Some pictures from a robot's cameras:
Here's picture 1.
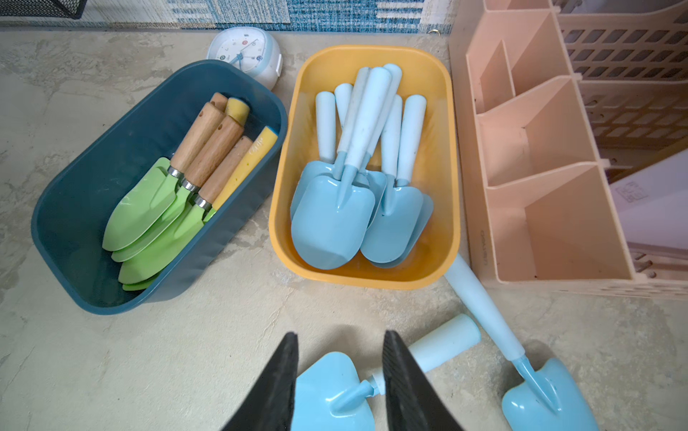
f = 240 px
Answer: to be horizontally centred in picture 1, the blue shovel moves left.
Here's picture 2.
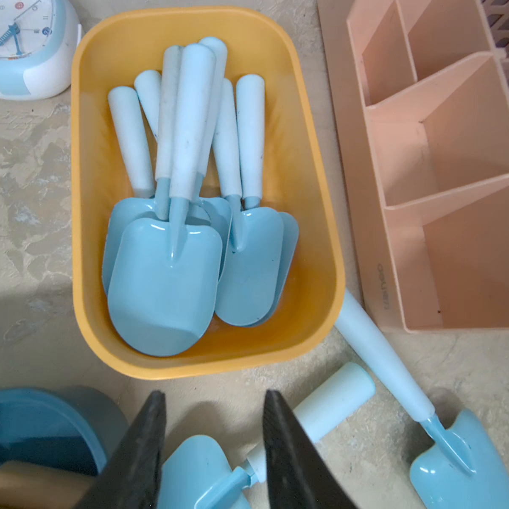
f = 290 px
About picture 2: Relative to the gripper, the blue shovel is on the left.
